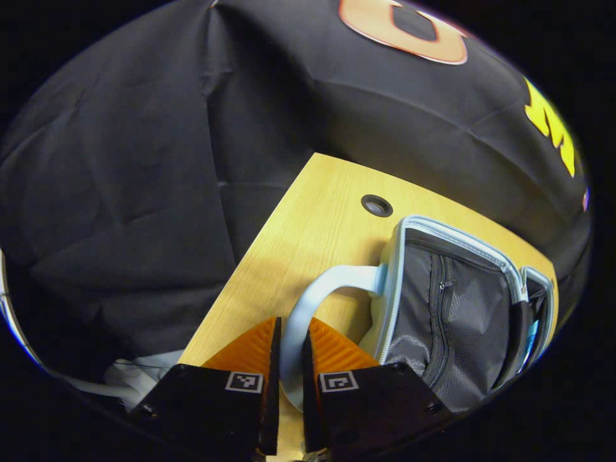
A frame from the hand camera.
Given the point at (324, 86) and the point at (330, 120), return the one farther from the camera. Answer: point at (330, 120)
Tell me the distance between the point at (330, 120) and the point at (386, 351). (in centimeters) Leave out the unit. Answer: 40.5
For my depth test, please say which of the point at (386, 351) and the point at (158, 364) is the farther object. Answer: point at (158, 364)
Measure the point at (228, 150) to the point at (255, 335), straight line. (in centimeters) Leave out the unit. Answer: 41.7
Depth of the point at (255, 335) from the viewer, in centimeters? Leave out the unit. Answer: 10.5
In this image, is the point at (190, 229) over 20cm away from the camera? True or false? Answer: true
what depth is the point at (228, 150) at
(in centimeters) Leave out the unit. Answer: 39.0
